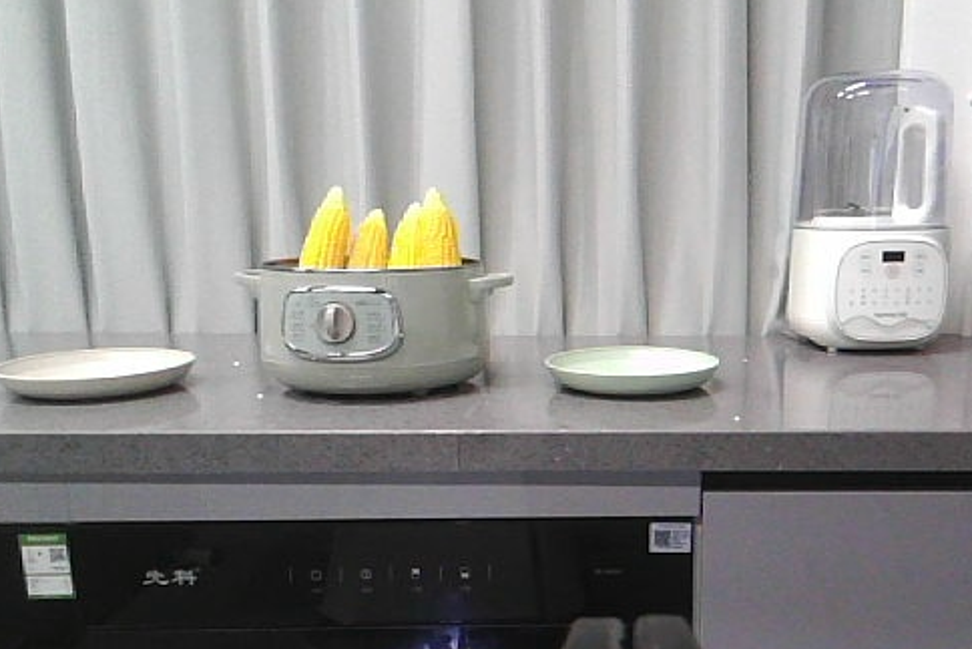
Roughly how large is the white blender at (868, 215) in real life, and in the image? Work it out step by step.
Real span ≈ 36.2 cm
Opposite edges: (866, 347), (872, 74)
Span in pixels = √((872 - 866)² + (347 - 74)²) = 273 px
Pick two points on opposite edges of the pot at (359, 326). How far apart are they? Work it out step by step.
Real span ≈ 24.0 cm
Opposite edges: (258, 326), (484, 326)
Span in pixels = 484 - 258 = 226 px
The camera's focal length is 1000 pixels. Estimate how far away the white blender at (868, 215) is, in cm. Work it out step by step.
Distance = focal length · real span / span in pixels = 1000 · 36.2 / 273 = 132.6 cm
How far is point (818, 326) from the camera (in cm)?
134.8
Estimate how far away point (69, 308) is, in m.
1.547
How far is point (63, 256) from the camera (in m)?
1.521
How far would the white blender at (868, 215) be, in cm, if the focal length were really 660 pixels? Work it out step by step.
Distance = focal length · real span / span in pixels = 660 · 36.2 / 273 = 87.5 cm
